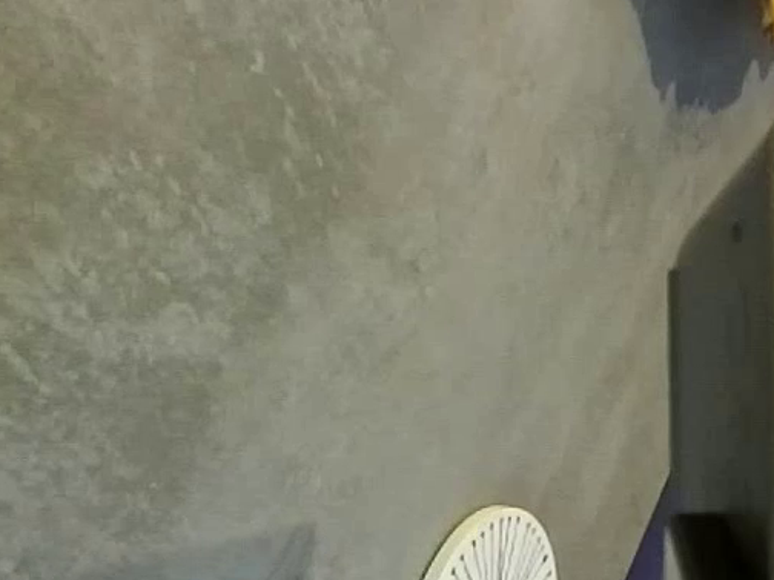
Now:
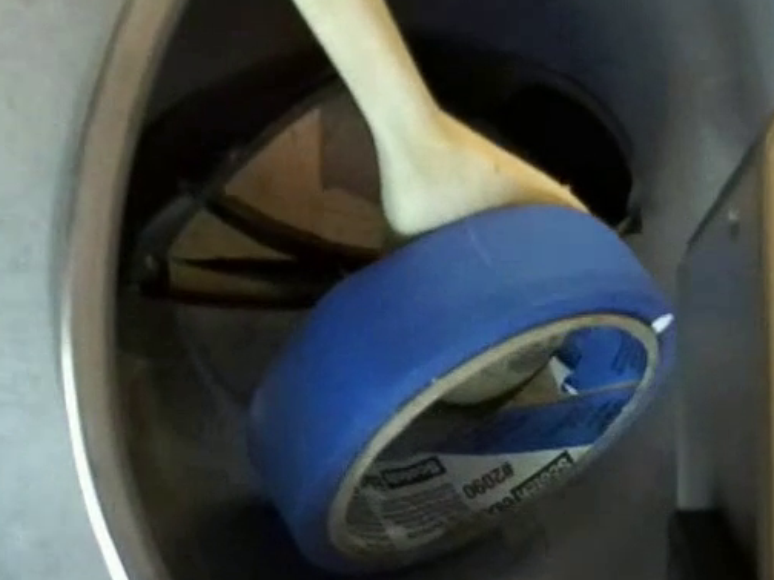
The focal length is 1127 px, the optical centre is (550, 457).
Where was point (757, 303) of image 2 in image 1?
moved
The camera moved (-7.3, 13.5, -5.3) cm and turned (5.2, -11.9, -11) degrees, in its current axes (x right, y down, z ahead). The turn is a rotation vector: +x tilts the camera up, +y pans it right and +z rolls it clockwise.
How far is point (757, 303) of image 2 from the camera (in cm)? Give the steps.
Match in image 1: it moved, so can't triangulate
Depth by eye ≈ 14.7 cm
